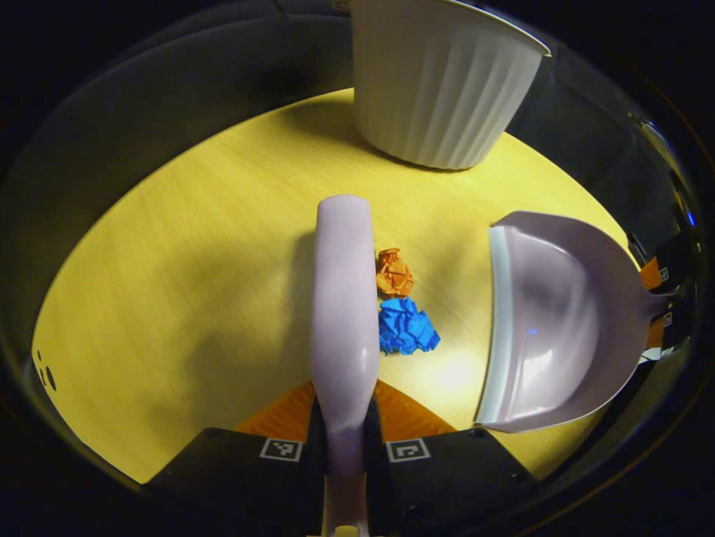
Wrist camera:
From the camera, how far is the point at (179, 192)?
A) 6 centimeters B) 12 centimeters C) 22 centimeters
C)

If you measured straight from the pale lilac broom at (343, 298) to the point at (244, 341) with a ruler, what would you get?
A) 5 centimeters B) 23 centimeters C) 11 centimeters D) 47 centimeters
C)

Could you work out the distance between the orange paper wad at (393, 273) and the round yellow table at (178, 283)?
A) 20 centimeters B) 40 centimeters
A)

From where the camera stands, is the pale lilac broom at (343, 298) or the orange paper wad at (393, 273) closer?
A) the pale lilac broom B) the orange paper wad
A)

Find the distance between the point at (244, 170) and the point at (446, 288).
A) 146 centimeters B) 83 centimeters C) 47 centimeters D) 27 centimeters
D)

